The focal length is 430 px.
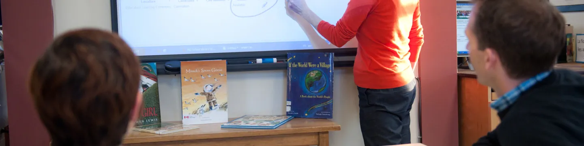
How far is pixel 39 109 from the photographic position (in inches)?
28.7

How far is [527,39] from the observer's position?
97cm

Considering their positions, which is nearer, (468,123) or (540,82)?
(540,82)

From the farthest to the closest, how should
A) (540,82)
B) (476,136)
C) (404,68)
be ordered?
(476,136) > (404,68) > (540,82)

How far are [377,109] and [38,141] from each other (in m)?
1.74

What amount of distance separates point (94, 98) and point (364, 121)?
159 centimetres

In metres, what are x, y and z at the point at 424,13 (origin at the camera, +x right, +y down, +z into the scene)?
(0.76, -0.34, 2.43)

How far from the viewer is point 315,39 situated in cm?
240

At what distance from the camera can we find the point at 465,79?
2.49m

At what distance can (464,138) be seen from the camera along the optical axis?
2562 millimetres

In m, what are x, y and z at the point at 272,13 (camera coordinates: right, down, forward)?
(-0.11, -0.33, 2.36)

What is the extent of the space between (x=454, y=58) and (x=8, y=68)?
2410 mm

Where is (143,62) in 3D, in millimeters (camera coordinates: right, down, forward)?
(-799, -56, 2291)

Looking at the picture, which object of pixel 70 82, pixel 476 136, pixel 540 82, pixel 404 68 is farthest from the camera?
pixel 476 136

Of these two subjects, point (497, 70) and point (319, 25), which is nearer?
point (497, 70)

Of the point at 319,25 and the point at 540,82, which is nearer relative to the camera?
the point at 540,82

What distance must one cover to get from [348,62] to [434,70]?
1.68 feet

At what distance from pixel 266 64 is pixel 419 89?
909 mm

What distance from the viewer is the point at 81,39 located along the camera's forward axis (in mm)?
730

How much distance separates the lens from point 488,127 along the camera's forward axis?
2.35 meters

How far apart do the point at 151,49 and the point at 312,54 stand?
2.86 feet

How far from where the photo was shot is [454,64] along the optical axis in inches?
98.0

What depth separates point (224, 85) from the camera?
7.48ft
